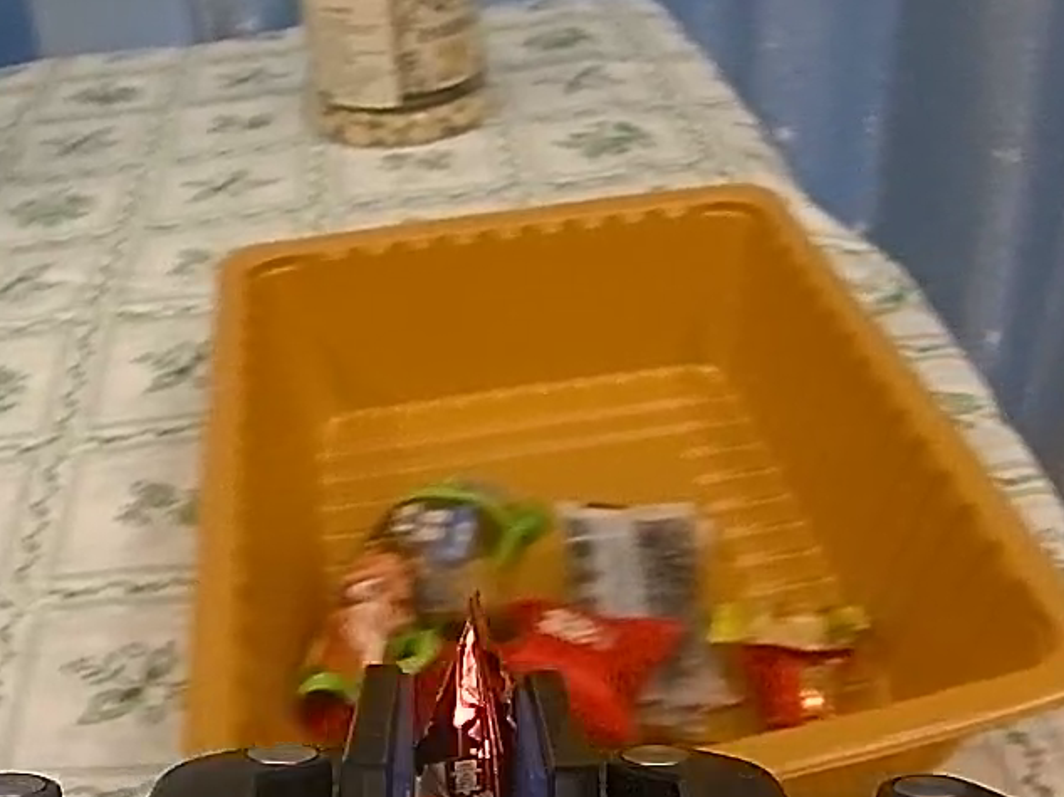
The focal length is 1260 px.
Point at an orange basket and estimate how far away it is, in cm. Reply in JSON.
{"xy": [653, 348], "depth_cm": 48.0}
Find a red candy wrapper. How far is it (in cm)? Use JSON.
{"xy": [448, 779], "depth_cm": 12.8}
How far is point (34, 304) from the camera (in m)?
0.562
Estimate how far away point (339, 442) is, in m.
0.462
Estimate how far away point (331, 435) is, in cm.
46.7
